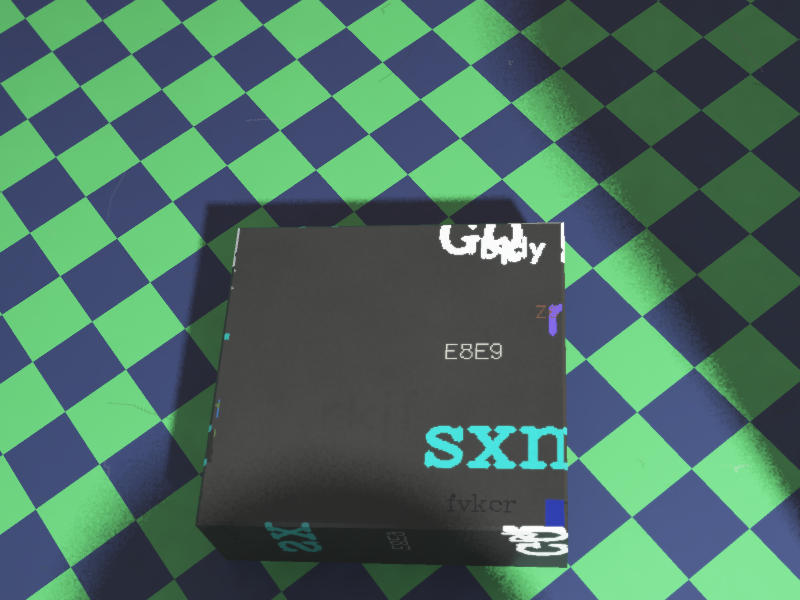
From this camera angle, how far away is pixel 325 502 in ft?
0.829

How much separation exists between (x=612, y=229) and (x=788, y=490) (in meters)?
0.083

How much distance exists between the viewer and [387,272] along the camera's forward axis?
0.279 meters

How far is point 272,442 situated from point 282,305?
0.035 metres

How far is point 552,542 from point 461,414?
3.4cm

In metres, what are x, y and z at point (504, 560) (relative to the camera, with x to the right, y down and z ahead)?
(0.024, 0.060, 0.265)

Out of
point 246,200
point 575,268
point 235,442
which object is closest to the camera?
point 235,442

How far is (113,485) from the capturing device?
11.52 inches

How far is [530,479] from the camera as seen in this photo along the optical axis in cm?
24.9

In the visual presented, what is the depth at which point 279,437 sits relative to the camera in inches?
10.29

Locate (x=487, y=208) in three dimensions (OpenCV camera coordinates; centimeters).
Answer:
(2.4, -2.5, 31.9)

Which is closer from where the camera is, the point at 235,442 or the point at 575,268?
the point at 235,442

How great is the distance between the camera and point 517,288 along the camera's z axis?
272mm

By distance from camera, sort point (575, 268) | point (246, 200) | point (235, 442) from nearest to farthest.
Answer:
1. point (235, 442)
2. point (575, 268)
3. point (246, 200)

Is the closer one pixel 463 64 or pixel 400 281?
pixel 400 281

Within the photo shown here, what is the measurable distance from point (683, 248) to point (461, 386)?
82 millimetres

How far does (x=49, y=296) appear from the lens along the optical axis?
323mm

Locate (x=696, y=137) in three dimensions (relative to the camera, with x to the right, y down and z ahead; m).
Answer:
(0.083, -0.046, 0.322)

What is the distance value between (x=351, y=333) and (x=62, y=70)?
0.506ft

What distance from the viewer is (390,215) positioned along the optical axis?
322 mm

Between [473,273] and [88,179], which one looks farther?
[88,179]

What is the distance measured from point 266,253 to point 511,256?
0.061 meters

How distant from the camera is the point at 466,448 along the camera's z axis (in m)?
0.255
